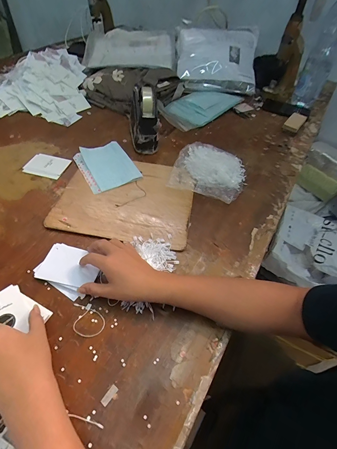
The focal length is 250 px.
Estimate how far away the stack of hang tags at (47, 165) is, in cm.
61.5
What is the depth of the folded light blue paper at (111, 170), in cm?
61.2
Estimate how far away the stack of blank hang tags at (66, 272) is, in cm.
43.6
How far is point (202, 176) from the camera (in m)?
0.594
